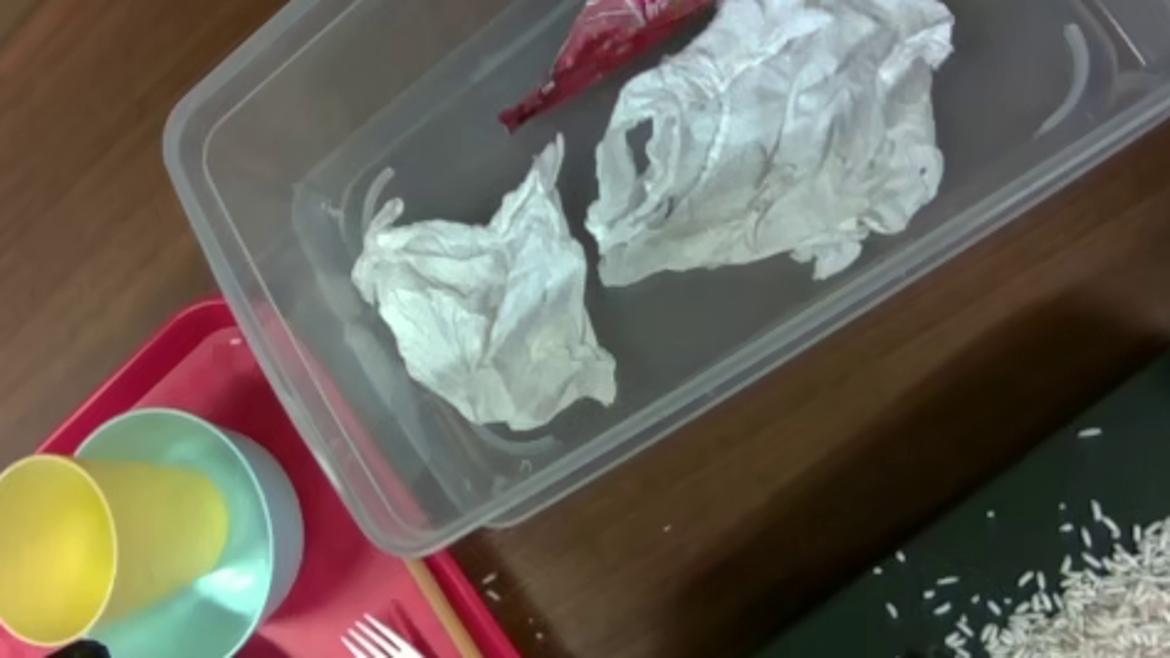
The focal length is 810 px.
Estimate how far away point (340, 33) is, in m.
0.288
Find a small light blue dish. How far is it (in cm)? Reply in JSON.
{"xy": [181, 636], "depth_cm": 37.4}
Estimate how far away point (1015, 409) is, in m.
0.295
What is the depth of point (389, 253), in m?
0.341
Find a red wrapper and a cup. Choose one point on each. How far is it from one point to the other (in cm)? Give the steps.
Red wrapper: at (639, 8), depth ~ 31.8 cm
Cup: at (60, 562), depth ~ 34.9 cm
Difference across the image ~ 33.6 cm
Depth difference = 34.9 - 31.8 = 3.1 cm
Distance = sqrt(difference across the image**2 + depth difference**2) = sqrt(33.6**2 + 3.1**2) = 33.7 cm
